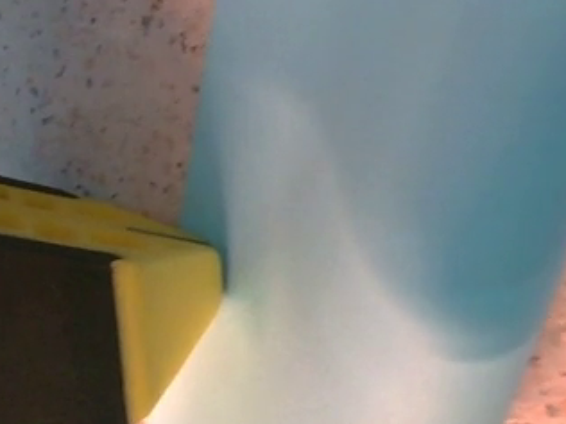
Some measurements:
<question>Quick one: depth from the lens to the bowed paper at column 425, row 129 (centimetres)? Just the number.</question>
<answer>13.4</answer>
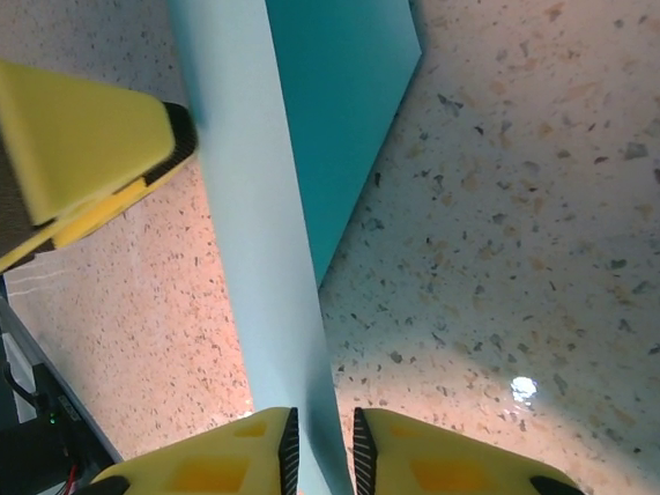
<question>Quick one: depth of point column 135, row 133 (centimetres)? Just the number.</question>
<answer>11.0</answer>
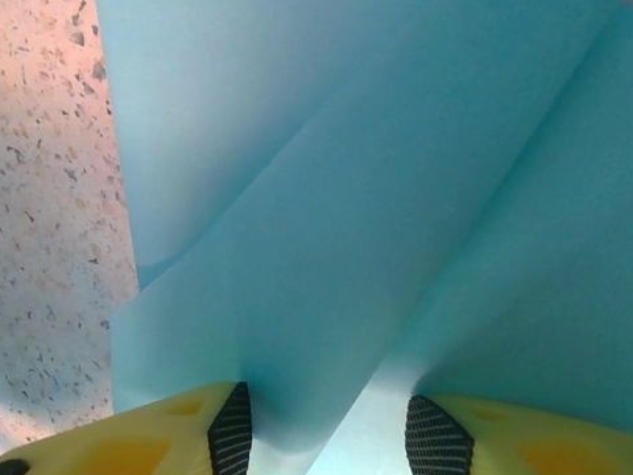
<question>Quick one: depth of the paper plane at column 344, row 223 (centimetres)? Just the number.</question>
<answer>7.9</answer>
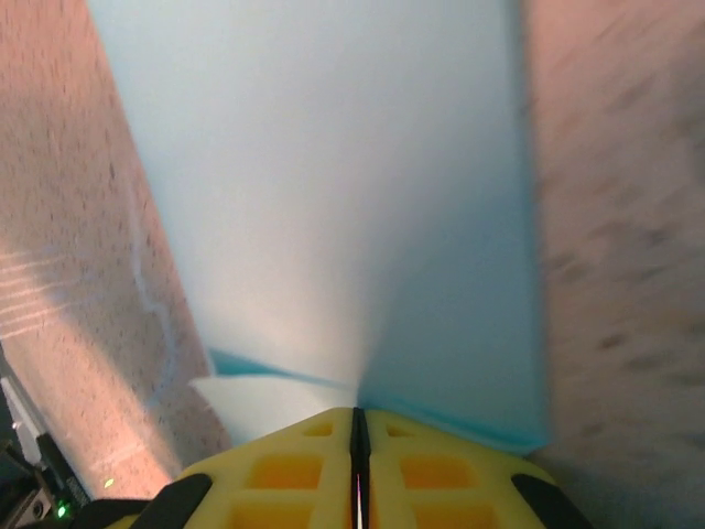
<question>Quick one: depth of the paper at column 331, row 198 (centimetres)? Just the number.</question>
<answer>8.3</answer>
